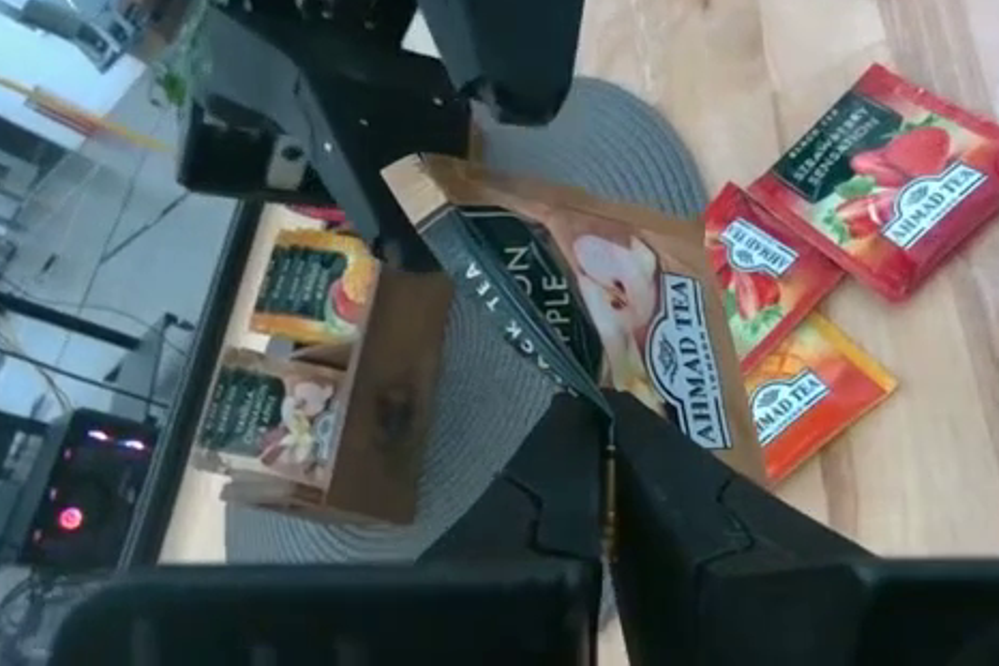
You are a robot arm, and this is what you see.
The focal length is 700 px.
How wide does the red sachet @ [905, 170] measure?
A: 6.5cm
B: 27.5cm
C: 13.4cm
A
